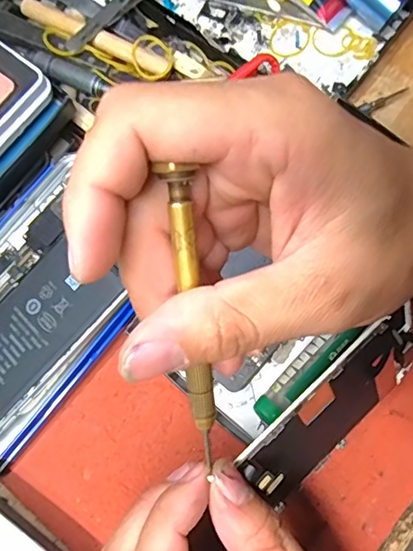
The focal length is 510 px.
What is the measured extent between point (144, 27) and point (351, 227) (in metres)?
0.27

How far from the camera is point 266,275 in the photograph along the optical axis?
5.85 inches

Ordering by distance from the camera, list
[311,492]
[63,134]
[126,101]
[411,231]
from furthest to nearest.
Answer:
[63,134] → [311,492] → [411,231] → [126,101]

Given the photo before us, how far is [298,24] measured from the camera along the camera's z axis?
0.35 m

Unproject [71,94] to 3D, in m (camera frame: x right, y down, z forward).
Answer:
(-0.085, -0.114, 0.332)

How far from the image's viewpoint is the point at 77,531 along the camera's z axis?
26.0 cm

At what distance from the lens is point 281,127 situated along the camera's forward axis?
0.13 m

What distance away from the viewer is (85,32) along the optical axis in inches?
12.84

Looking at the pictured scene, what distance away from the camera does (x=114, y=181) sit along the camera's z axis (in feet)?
0.43

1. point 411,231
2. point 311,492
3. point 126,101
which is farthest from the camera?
point 311,492

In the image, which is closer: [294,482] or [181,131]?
[181,131]

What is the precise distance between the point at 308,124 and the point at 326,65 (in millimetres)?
232

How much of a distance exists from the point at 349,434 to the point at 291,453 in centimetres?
3.3

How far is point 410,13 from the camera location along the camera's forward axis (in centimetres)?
34.2

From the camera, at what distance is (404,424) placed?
0.26 metres

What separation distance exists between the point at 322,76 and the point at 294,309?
0.794 ft

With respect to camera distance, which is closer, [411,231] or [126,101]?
[126,101]

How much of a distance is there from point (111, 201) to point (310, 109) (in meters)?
0.06

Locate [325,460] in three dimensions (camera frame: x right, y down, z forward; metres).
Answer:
(0.062, 0.096, 0.260)

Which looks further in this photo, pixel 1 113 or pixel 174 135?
pixel 1 113

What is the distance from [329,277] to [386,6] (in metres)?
0.26

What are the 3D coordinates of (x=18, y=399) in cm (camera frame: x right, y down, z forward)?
(-9.8, 6.5, 26.6)

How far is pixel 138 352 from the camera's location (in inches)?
5.40
